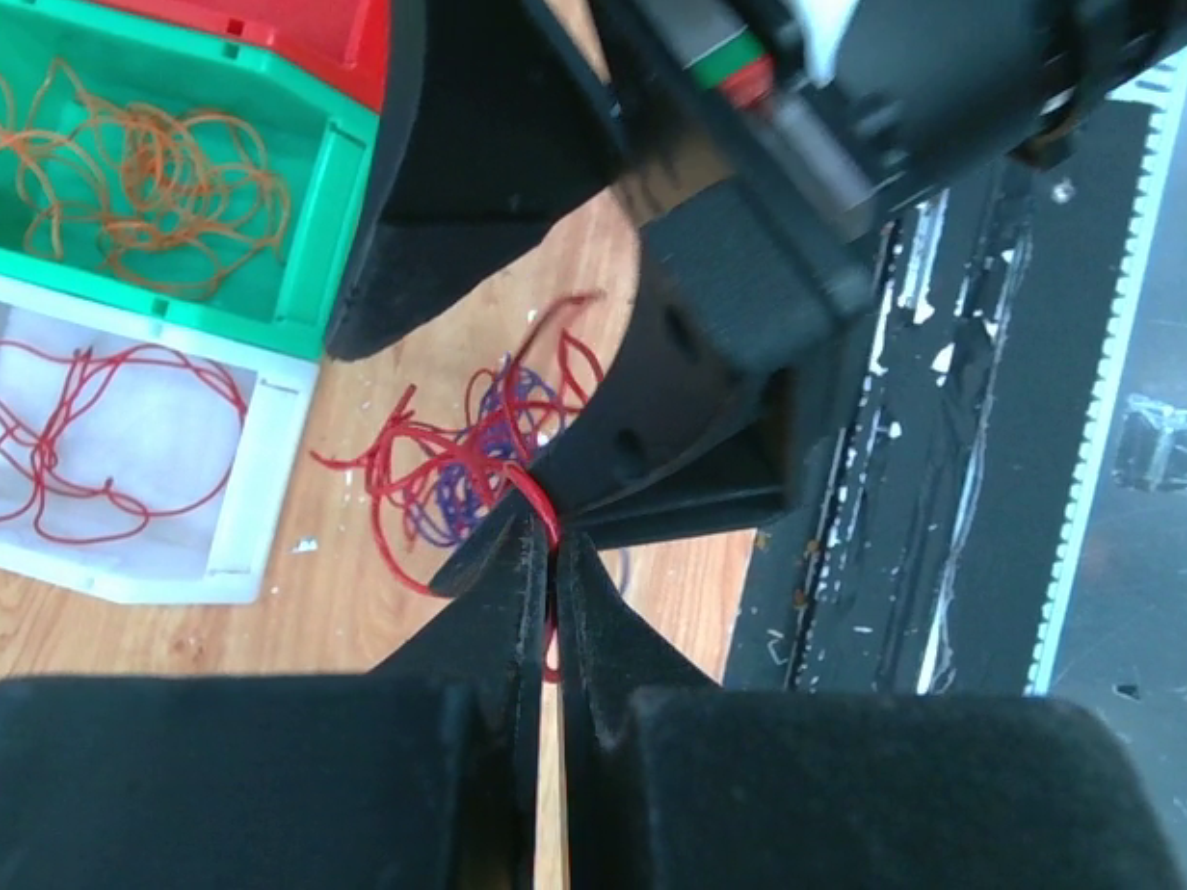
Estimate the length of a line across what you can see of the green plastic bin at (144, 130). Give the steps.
True size ≈ 12.1 cm
Edge pixels: (97, 301), (174, 27)
Apparent size = √((174 - 97)² + (301 - 27)²) = 285 px
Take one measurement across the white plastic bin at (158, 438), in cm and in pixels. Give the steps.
True size ≈ 11.7 cm
Edge pixels: (25, 572), (99, 307)
Apparent size = √((99 - 25)² + (572 - 307)²) = 275 px
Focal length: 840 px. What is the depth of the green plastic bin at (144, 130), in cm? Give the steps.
Depth = focal length · true size / apparent size = 840 · 12.1 / 285 = 35.7 cm
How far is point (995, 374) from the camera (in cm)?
42.7
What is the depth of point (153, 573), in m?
0.369
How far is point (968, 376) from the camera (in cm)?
43.0
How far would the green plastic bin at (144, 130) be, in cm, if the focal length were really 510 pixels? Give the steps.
Depth = focal length · true size / apparent size = 510 · 12.1 / 285 = 21.7 cm
